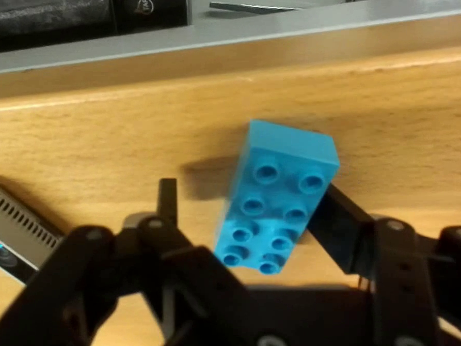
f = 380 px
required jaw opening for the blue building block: 3.4 cm
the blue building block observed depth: 14.7 cm
